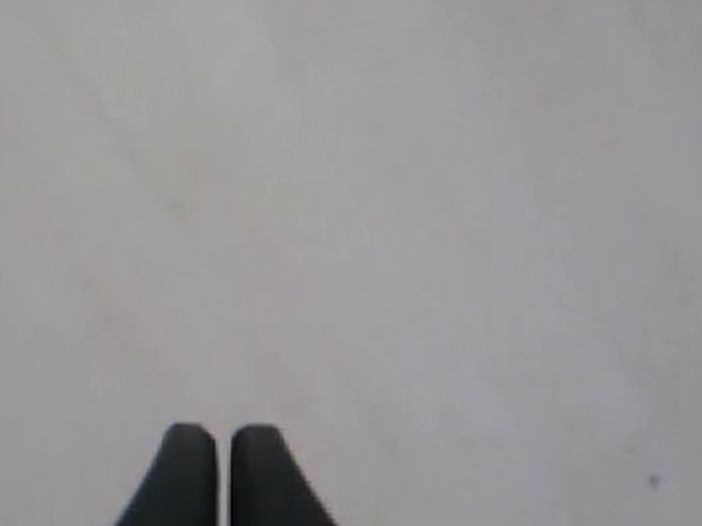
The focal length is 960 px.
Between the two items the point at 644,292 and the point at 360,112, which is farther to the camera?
the point at 644,292

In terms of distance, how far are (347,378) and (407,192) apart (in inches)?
2.53

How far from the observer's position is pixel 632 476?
338 millimetres

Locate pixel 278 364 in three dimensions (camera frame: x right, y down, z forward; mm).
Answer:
(-22, 31, 290)

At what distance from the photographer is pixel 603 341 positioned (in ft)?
1.120

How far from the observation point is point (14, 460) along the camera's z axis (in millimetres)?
253

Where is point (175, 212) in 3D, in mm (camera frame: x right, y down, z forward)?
(-52, -15, 282)

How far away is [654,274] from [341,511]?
14.4 cm

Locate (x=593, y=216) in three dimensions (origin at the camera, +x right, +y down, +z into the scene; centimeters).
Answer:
(8.3, -1.6, 34.8)

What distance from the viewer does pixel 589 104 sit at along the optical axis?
0.354m

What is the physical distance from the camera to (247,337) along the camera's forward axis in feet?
0.941

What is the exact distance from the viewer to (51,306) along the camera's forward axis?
26.3cm

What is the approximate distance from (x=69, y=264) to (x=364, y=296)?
0.093 m

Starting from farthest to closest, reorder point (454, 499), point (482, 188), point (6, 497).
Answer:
point (482, 188) > point (454, 499) > point (6, 497)

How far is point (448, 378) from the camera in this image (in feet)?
1.030

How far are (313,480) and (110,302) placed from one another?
0.081m

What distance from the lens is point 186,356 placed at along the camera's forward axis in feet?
0.912

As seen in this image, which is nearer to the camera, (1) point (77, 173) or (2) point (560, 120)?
(1) point (77, 173)

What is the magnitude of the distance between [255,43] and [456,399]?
130 millimetres

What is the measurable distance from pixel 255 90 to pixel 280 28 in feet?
0.077

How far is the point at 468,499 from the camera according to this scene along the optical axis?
310 millimetres

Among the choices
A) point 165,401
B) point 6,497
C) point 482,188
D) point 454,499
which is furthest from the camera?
point 482,188

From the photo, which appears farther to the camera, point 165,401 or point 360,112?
point 360,112
